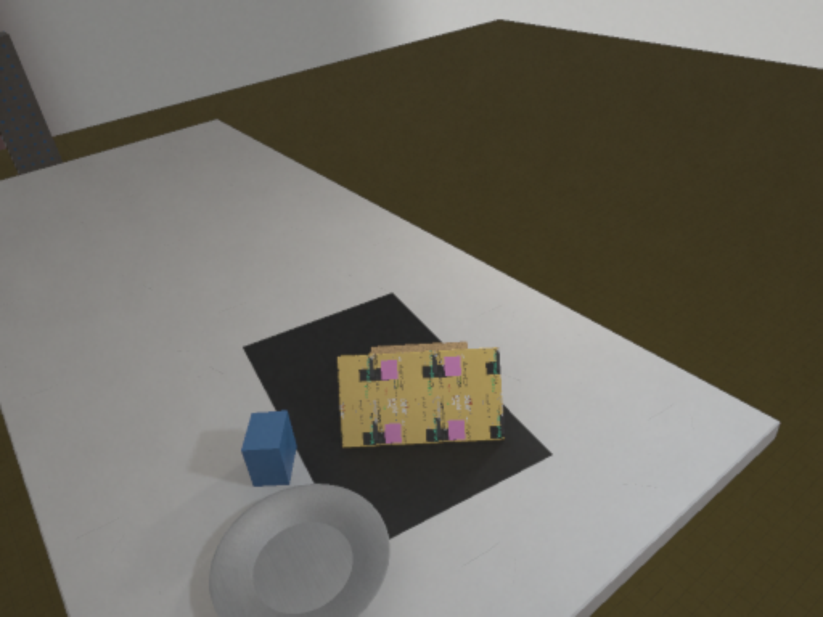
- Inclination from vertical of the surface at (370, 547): 69°
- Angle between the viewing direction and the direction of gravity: 55°
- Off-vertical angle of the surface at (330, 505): 69°
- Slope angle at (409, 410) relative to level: 54°
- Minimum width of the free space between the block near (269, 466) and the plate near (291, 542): 1.9 cm
